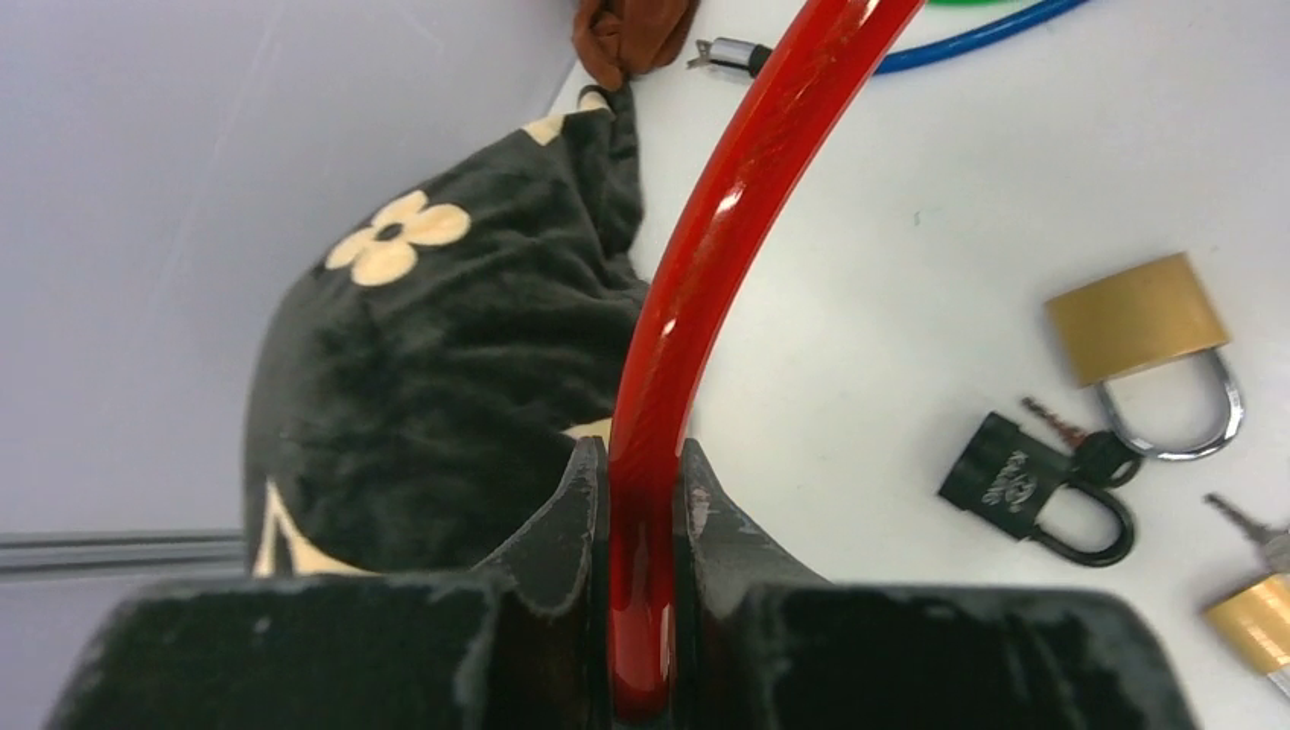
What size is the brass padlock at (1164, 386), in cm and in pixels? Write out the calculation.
True span ≈ 9.9 cm
Endpoints: (1115, 274), (1196, 457)
Apparent span = √((1196 - 1115)² + (457 - 274)²) = 200 px
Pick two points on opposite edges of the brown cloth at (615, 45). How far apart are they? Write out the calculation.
True span ≈ 9.2 cm
Endpoints: (575, 45), (682, 45)
Apparent span = 682 - 575 = 107 px
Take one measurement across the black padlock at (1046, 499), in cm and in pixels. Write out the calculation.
True span ≈ 4.6 cm
Endpoints: (1023, 538), (1070, 462)
Apparent span = √((1070 - 1023)² + (538 - 462)²) = 89 px
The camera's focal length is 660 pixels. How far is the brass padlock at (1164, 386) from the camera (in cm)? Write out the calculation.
Distance from the camera = focal length × true span / apparent span = 660 × 9.9 / 200 = 32.7 cm
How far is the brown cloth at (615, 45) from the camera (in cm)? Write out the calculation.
Distance from the camera = focal length × true span / apparent span = 660 × 9.2 / 107 = 56.7 cm
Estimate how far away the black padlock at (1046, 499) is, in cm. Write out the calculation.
Distance from the camera = focal length × true span / apparent span = 660 × 4.6 / 89 = 34.1 cm
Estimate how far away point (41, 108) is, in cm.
44.8
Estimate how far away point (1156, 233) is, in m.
0.347
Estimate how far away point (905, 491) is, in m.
0.399
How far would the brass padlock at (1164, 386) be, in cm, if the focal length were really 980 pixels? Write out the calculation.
Distance from the camera = focal length × true span / apparent span = 980 × 9.9 / 200 = 48.5 cm
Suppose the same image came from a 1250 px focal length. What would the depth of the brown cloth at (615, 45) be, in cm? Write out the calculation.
Distance from the camera = focal length × true span / apparent span = 1250 × 9.2 / 107 = 107.5 cm
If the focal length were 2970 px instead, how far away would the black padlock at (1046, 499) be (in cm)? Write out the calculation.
Distance from the camera = focal length × true span / apparent span = 2970 × 4.6 / 89 = 153.5 cm
